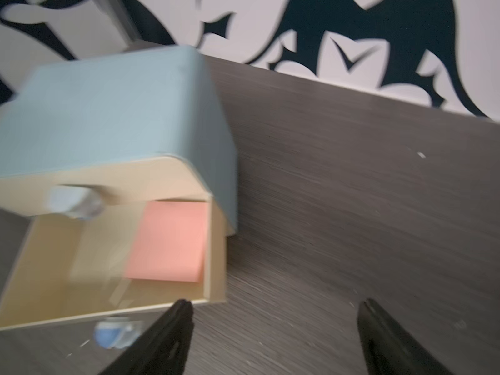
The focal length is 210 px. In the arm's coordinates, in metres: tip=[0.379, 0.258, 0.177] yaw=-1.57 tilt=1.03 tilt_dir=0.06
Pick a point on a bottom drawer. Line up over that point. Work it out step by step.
Bottom drawer: at (66, 283)
Spot straight below the gripper: (296, 321)
Offset right in the image: about -0.214 m
Offset up in the image: about 0.025 m
Image right, in the arm's axes = (cos(yaw), sin(yaw)) = (cos(-1.57), sin(-1.57)) = (0.001, -1.000)
Image up, in the arm's axes = (-sin(yaw), cos(yaw)) = (1.000, 0.001)
Move = offset right * image right + offset up * image up = -0.214 * (0.001, -1.000) + 0.025 * (1.000, 0.001) = (0.025, 0.214) m
New position = tip + move = (0.379, 0.258) + (0.025, 0.214) = (0.404, 0.472) m
Length of the move = sqrt(0.025^2 + 0.214^2) = 0.215 m
Lined up to begin with (within 0.02 m)? 0.215 >= 0.02, so no
